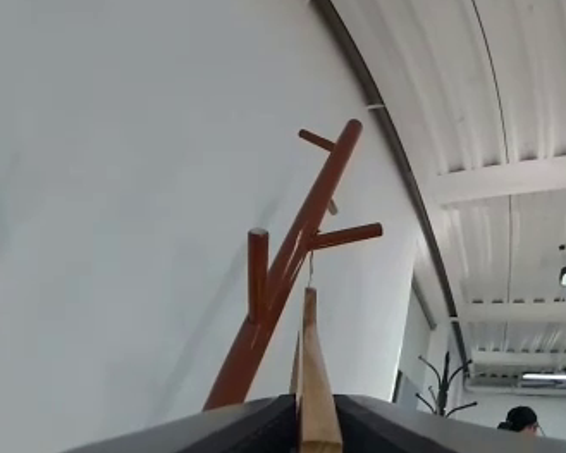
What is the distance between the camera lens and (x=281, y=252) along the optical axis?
292 mm

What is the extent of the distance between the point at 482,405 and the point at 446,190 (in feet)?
12.18

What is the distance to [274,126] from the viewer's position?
0.76 metres

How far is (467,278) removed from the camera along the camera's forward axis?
206.1 cm

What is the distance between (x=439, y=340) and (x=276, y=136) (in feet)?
8.83

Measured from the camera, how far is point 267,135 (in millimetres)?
736

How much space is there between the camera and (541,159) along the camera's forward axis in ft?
3.62

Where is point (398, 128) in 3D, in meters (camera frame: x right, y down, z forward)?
(0.621, -0.561, 1.348)

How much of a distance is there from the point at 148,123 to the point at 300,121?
51.4cm

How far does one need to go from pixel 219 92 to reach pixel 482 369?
184.54 inches

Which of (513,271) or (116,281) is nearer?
(116,281)

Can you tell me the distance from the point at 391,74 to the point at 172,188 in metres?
1.24

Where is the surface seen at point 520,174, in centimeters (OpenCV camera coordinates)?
(135.4, -36.3, 117.7)

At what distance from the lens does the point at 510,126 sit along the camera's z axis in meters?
1.11

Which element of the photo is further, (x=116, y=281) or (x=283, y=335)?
(x=283, y=335)

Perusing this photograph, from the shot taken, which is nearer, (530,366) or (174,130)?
(174,130)

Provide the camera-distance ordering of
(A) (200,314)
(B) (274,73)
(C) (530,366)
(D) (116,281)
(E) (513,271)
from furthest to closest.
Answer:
1. (C) (530,366)
2. (E) (513,271)
3. (B) (274,73)
4. (A) (200,314)
5. (D) (116,281)

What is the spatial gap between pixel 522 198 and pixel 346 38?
1452 millimetres

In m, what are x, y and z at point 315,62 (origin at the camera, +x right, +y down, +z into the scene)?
(0.122, -0.686, 1.024)

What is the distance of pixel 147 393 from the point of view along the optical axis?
0.38 metres

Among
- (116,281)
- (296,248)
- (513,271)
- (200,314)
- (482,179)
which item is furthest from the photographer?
(513,271)

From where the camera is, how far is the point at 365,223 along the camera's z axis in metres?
1.10

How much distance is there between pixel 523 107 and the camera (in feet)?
3.32
